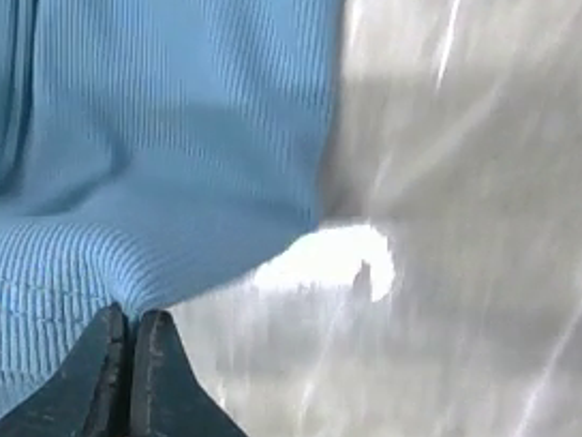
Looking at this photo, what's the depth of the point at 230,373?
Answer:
Its depth is about 9.4 inches.
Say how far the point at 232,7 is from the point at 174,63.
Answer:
Approximately 0.8 inches.
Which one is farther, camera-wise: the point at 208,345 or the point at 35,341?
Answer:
Probably the point at 208,345.
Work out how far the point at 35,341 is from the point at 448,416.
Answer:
Close to 4.6 inches.
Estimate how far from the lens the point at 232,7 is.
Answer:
It's 8.3 inches away.
